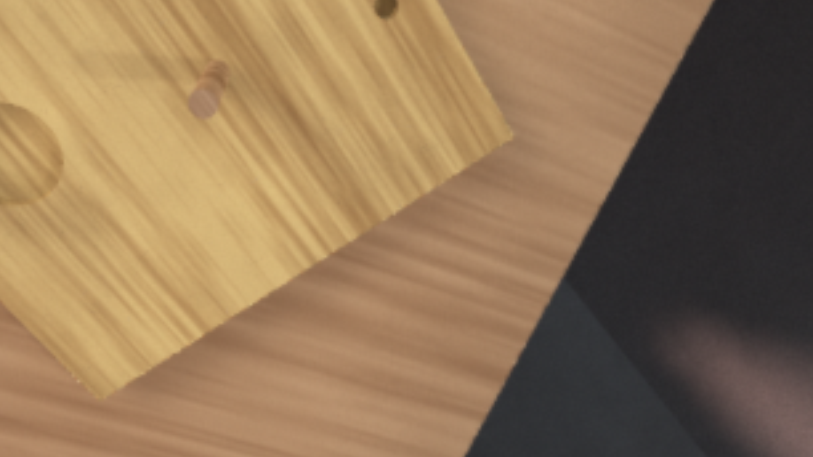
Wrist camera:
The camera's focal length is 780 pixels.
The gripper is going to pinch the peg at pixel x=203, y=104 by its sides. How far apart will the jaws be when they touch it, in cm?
0.6
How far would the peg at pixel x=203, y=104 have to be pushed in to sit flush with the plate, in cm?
3.9
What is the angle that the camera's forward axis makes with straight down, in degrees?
23
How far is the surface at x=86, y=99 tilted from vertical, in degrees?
90
